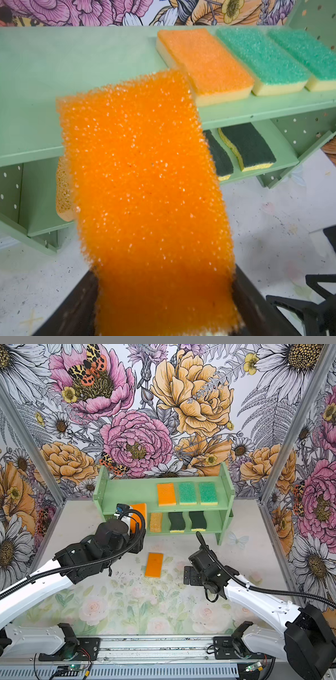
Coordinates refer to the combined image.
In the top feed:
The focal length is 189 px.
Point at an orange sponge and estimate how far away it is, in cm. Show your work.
Position in the image: (144, 180)
Edge pixels: (77, 224), (222, 197)
Size in pixels = √((222 - 77)² + (224 - 197)²) = 147 px
Actual size ≈ 6.5 cm
Distance from the camera = focal length × actual size / size in pixels = 189 × 6.5 / 147 = 8.4 cm
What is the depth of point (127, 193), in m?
0.084
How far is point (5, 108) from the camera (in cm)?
16.5
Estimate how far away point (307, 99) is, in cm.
23.0
